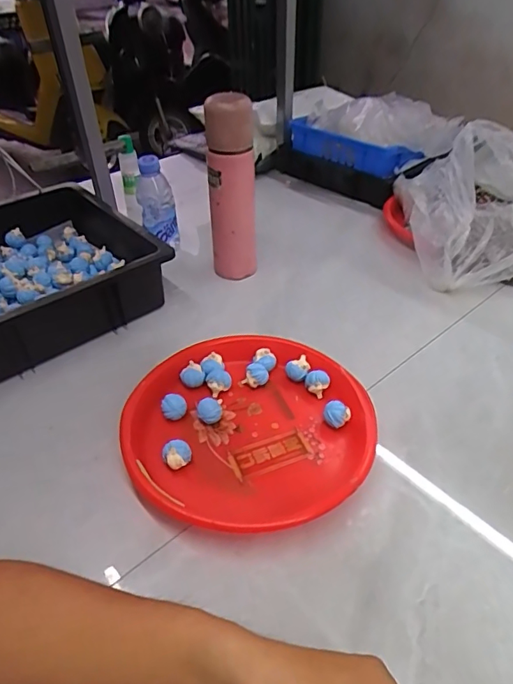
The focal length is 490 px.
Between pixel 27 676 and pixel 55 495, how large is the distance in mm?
179

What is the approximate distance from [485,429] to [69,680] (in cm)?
44.6

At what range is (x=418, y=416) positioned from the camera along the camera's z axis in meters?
0.544

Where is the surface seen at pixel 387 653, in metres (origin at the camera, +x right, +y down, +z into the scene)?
(0.099, 0.235, 0.368)

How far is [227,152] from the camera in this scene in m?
0.624

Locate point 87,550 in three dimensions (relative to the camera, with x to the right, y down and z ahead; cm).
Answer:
(-14.9, 18.4, 42.9)

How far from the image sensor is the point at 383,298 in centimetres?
70.2

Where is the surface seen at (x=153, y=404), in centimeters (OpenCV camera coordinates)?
(-11.3, 6.8, 53.5)

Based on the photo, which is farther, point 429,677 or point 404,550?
point 404,550

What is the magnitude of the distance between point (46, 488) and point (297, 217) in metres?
0.633

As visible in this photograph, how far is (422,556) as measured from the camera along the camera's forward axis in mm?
425

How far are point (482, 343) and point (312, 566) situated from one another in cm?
38.5

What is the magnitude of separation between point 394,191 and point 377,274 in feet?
0.719

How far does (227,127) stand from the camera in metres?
0.605

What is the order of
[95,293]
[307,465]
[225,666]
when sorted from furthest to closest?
[95,293], [307,465], [225,666]

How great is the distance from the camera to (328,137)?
0.926m

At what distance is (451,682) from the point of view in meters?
0.353

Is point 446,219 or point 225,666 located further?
point 446,219

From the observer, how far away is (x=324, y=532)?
0.439 m

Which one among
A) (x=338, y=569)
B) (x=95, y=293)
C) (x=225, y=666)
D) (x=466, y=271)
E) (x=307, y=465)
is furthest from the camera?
(x=466, y=271)

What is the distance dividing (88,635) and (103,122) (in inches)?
99.80

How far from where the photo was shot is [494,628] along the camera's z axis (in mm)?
378

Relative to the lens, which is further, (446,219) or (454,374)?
(446,219)
